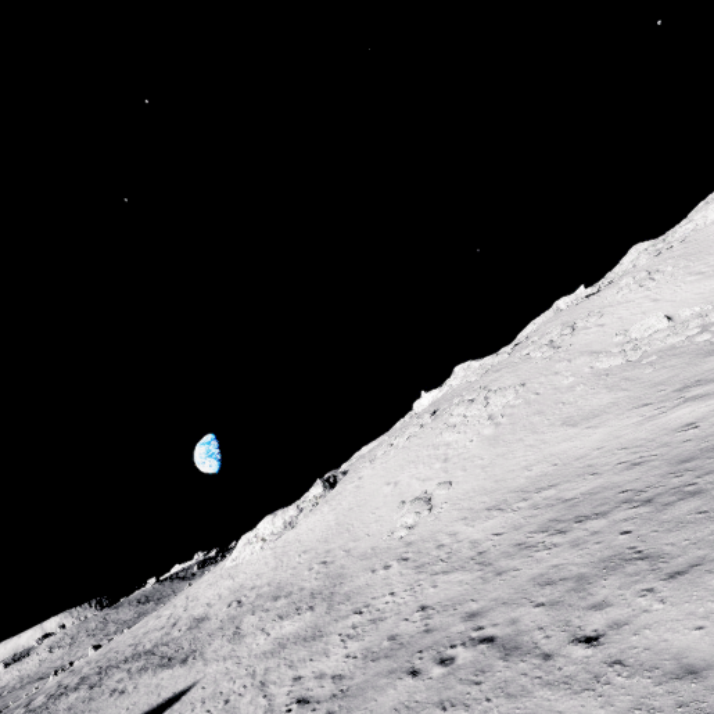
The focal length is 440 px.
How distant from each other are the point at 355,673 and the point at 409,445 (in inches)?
1079

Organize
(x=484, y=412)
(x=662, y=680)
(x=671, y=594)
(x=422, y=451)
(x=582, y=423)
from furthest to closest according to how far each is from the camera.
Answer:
(x=422, y=451)
(x=484, y=412)
(x=582, y=423)
(x=671, y=594)
(x=662, y=680)

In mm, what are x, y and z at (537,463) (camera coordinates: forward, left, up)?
(23237, -9909, -5954)

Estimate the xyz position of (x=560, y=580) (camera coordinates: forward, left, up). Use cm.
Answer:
(1149, -568, -625)

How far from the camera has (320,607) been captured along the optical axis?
2192cm

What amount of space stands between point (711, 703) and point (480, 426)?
27.7 meters

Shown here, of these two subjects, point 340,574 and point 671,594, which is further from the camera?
point 340,574

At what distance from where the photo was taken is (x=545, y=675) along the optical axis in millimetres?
8294

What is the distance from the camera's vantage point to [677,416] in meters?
18.1

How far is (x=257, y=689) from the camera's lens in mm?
16810

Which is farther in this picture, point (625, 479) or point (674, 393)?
point (674, 393)

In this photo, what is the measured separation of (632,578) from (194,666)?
23.5 meters

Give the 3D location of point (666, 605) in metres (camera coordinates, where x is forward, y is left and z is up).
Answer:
(8.23, -6.29, -5.07)

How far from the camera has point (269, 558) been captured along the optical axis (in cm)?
3880

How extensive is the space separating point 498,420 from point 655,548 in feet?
71.9

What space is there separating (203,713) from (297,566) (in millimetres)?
14029

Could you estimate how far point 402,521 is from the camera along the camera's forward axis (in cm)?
2614

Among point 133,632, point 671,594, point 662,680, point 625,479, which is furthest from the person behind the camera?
point 133,632

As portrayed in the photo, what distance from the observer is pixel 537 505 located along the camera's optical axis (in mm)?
18285

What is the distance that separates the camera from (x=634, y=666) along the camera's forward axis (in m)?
7.26

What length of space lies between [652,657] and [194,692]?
20755 mm

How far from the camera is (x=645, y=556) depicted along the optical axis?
33.4ft

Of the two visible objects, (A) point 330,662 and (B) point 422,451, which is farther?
(B) point 422,451
